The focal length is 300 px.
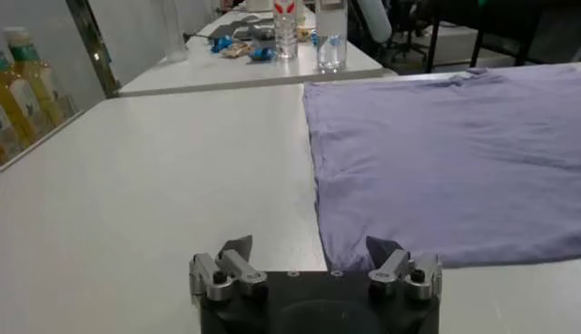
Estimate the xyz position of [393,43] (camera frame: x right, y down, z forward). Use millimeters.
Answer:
(1332, -1667, 3859)

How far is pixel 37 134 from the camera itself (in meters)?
0.598

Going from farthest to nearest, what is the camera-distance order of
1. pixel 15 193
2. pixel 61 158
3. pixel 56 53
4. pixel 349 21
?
pixel 349 21 > pixel 56 53 > pixel 61 158 > pixel 15 193

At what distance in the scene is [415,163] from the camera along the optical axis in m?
0.337

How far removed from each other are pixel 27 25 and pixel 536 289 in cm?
91.1

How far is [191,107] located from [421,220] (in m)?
0.437

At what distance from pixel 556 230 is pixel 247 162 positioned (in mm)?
303

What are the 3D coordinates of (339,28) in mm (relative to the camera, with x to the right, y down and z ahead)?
(106, -308, 641)

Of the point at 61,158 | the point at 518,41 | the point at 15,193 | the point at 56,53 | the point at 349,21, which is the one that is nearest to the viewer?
the point at 15,193

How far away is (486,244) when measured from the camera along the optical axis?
0.234 m

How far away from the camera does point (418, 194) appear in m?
0.293

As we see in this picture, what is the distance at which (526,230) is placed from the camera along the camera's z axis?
243mm

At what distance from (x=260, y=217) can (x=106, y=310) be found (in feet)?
0.455

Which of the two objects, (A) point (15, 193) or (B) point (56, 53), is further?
(B) point (56, 53)

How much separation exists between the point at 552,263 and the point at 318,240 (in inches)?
6.80

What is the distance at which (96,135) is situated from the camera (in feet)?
1.542

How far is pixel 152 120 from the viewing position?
1.662 ft

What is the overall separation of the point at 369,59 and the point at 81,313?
0.718 metres

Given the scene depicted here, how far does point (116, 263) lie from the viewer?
0.821 feet

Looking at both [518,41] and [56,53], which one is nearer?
[56,53]

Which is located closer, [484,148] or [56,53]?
[484,148]

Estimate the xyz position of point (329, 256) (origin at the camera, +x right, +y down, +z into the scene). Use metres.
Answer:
(0.032, 0.068, 0.242)

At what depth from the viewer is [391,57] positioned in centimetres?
369.8
